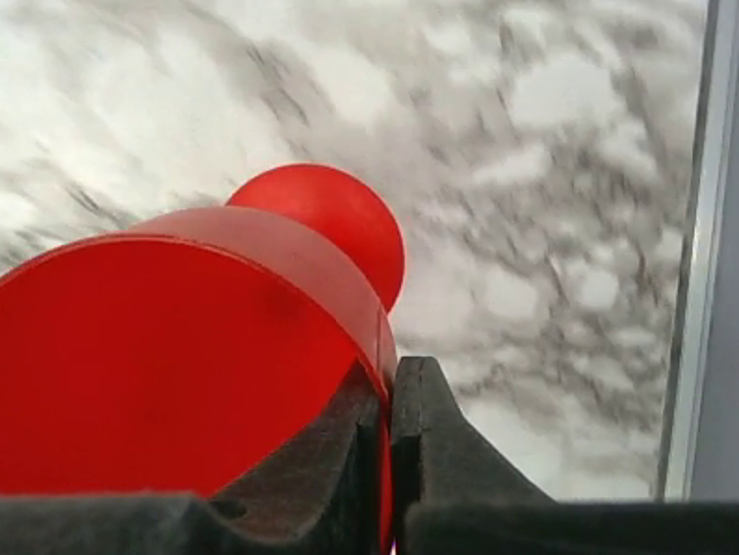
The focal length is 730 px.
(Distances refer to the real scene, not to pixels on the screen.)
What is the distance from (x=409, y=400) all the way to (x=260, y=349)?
0.07 metres

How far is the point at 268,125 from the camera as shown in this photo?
34.5 centimetres

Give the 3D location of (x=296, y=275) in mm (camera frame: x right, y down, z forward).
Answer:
(-13, 0, 129)

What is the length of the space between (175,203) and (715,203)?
26.6 centimetres

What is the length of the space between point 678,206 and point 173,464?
28.2 cm

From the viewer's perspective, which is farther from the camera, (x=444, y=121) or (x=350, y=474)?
(x=444, y=121)

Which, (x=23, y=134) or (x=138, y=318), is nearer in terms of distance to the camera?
(x=138, y=318)

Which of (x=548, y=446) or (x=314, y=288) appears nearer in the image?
(x=314, y=288)

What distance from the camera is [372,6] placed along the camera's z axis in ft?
1.13

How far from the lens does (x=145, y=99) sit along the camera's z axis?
0.34m

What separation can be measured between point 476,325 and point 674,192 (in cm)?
12.1

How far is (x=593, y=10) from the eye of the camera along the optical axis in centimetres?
35.0

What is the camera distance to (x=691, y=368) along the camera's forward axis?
14.34 inches

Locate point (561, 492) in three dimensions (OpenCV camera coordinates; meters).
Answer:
(0.097, 0.108, 0.361)

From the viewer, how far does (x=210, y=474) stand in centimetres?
18.0

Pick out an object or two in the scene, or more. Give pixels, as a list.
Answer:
- red wine glass [138,370]

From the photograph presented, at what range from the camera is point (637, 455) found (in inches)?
14.24

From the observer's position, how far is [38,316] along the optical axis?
15.4 cm
